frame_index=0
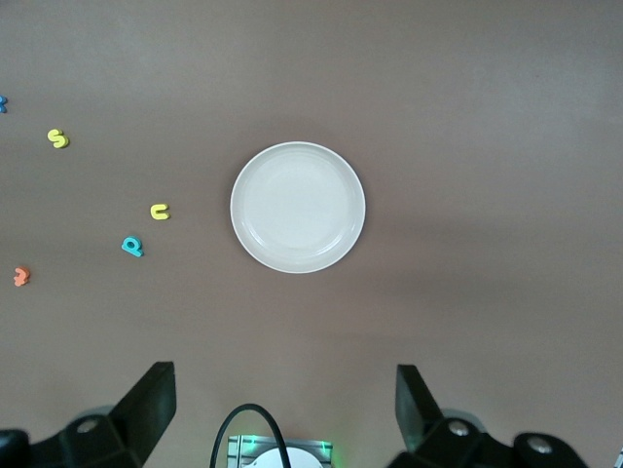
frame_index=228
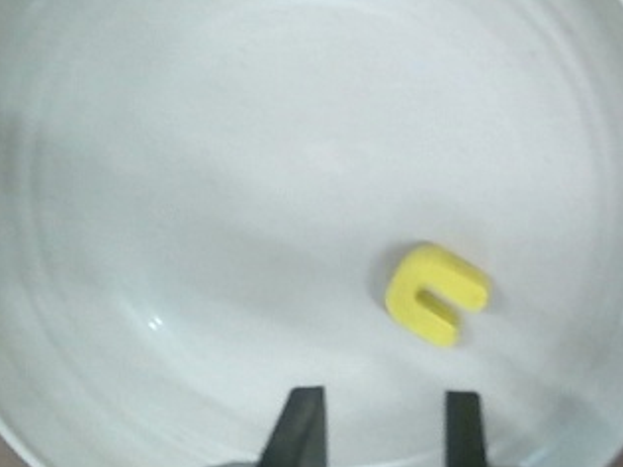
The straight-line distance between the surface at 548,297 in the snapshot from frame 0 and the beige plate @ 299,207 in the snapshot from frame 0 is 17.5 in.
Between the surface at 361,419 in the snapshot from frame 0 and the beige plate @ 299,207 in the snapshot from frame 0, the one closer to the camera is the beige plate @ 299,207 in the snapshot from frame 0.
